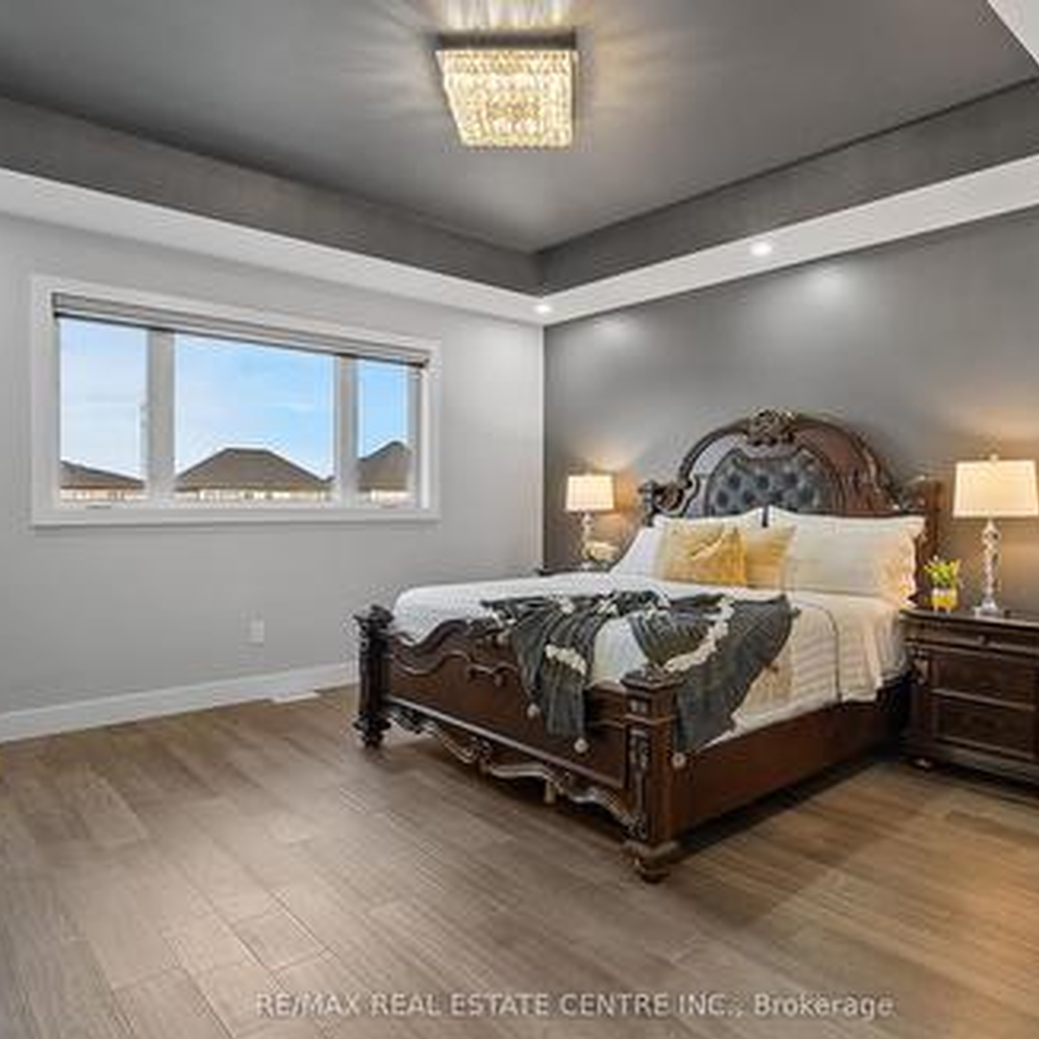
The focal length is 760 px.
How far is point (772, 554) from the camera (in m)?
3.848
